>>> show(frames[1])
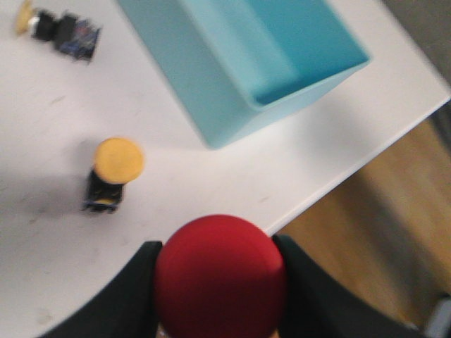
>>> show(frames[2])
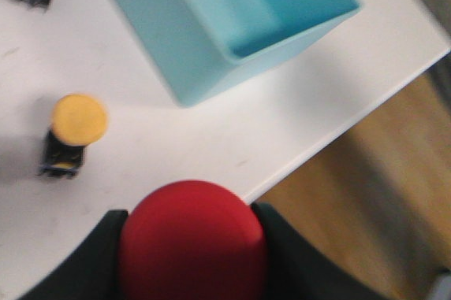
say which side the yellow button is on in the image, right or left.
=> left
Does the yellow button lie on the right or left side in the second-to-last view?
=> left
